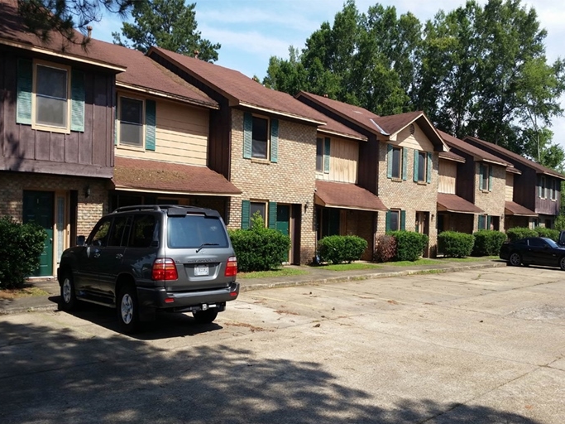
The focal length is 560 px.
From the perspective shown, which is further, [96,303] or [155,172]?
[155,172]

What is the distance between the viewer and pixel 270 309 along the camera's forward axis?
11915 millimetres

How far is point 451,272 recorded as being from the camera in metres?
23.6

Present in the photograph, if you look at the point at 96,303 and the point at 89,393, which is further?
the point at 96,303

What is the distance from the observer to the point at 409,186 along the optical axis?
28289 mm

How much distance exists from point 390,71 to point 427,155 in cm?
2680

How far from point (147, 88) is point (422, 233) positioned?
1564cm

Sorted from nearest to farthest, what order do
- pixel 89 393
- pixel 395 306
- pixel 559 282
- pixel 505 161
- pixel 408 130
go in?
pixel 89 393
pixel 395 306
pixel 559 282
pixel 408 130
pixel 505 161

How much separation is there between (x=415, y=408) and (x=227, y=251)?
4.53 m

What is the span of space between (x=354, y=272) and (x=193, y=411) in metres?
14.8

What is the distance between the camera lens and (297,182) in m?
21.7

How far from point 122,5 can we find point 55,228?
6.47m

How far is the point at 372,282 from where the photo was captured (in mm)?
18005

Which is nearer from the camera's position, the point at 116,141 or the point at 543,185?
the point at 116,141

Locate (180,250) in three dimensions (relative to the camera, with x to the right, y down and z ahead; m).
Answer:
(-1.61, 0.61, 8.85)

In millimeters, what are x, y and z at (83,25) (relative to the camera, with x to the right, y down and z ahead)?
(-4242, -3969, 11899)

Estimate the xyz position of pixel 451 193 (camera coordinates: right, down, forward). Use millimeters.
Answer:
(10642, -1173, 35180)

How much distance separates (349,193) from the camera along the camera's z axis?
24677 mm

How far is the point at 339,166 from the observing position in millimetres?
25600

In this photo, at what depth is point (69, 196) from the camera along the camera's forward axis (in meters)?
15.3

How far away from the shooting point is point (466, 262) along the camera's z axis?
1092 inches

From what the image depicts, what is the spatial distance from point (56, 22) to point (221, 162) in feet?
28.2

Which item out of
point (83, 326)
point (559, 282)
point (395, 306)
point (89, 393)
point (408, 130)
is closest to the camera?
point (89, 393)
